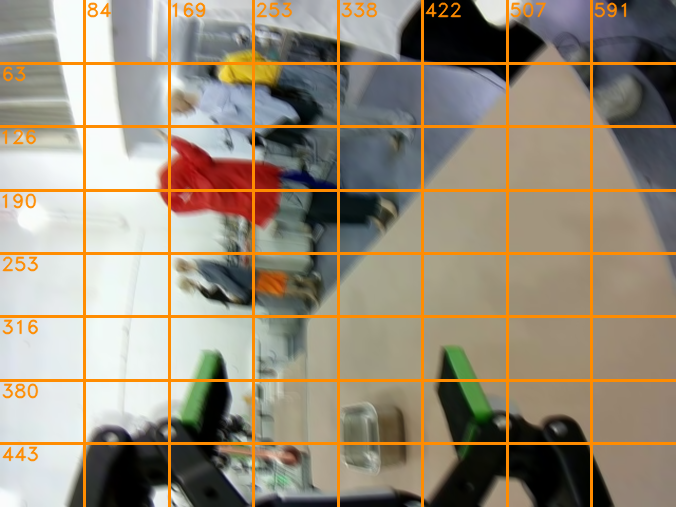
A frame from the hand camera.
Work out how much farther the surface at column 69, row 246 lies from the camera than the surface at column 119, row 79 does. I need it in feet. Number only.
5.1
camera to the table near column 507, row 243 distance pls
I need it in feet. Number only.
1.5
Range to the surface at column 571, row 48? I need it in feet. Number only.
3.8
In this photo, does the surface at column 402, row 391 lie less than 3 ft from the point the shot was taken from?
Yes
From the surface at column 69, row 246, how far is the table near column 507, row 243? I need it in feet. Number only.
18.1
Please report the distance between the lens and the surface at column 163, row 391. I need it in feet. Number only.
14.5
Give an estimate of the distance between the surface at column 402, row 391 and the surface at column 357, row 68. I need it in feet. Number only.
12.5
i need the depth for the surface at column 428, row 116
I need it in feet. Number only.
7.5
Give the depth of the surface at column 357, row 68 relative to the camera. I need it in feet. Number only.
12.2
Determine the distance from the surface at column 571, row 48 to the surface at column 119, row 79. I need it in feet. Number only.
11.2
